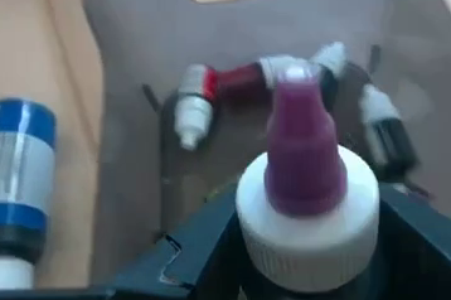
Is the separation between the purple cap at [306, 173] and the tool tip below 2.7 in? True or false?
True.
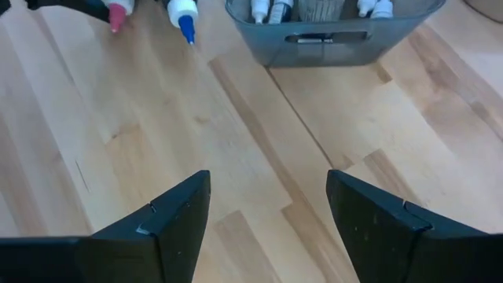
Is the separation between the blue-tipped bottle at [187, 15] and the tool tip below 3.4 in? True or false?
False.
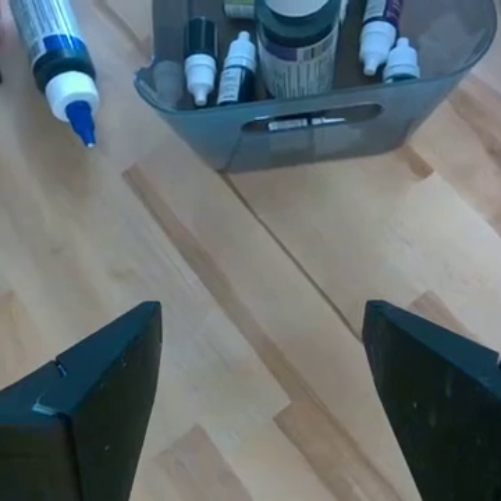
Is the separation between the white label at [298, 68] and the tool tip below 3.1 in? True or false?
False.
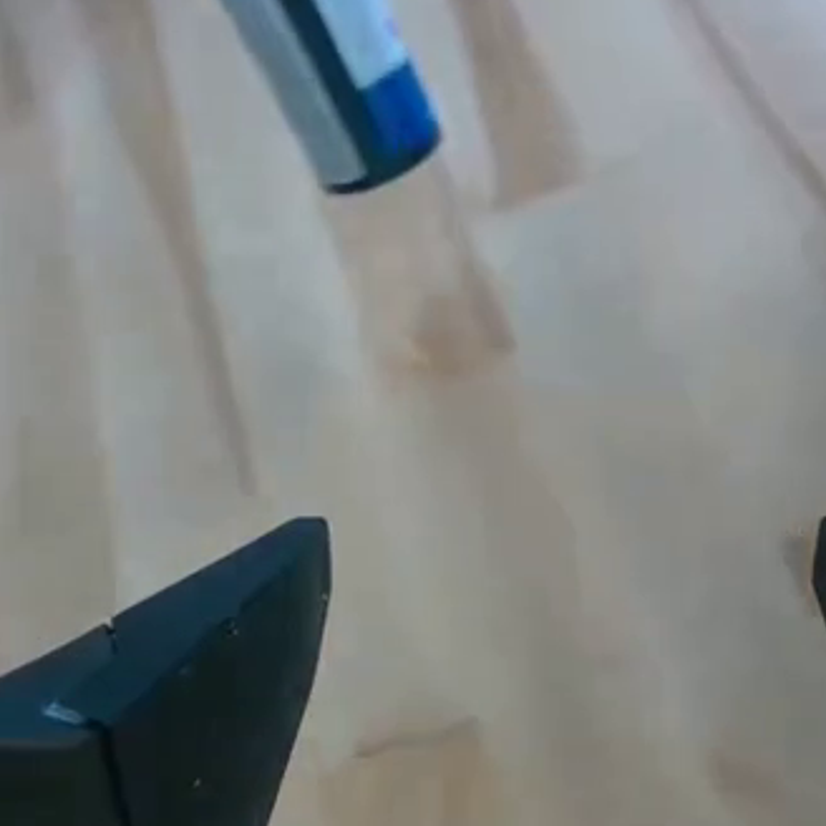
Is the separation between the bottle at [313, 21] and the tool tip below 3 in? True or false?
False.
